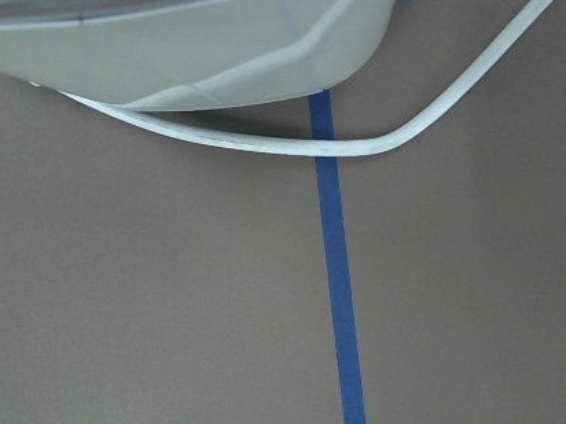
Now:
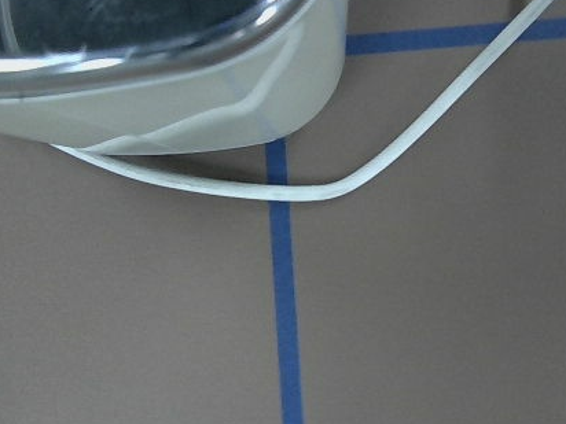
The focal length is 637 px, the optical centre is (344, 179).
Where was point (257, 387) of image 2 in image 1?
[310, 352]
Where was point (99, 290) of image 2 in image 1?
[142, 256]
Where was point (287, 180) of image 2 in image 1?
[334, 134]
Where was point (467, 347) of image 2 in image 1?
[528, 304]
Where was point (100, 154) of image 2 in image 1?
[138, 111]
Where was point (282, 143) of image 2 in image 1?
[327, 96]
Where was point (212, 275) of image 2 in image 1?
[259, 237]
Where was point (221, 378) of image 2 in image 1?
[273, 343]
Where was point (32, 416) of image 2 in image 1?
[78, 388]
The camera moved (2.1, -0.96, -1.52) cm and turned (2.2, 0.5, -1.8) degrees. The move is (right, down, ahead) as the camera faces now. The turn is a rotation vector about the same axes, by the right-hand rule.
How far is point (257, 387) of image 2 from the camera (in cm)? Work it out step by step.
Same point in image 1: (310, 352)
Lens distortion: small
Without the rotation = (310, 352) rotated by (-2.2, -0.5, 1.8) degrees = (298, 377)
Shift in x = 298 − 257 = 41 px
Pixels from centre = 298 − 344 = -46 px
Depth = (focal length × move right − pixels from centre × move ahead) / shift = (637 × 2.1 − (-46) × (-1.52)) / 41 = (1337.7 − 69.92) / 41 = 1267.78 / 41 = 30.9 cm
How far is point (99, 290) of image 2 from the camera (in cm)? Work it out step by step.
Same point in image 1: (142, 256)
Lens distortion: small
Without the rotation = (142, 256) rotated by (-2.2, -0.5, 1.8) degrees = (132, 275)
Shift in x = 132 − 99 = 33 px
Pixels from centre = 132 − 344 = -212 px
Depth = (focal length × move right − pixels from centre × move ahead) / shift = (637 × 2.1 − (-212) × (-1.52)) / 33 = (1337.7 − 322.24) / 33 = 1015.46 / 33 = 30.8 cm
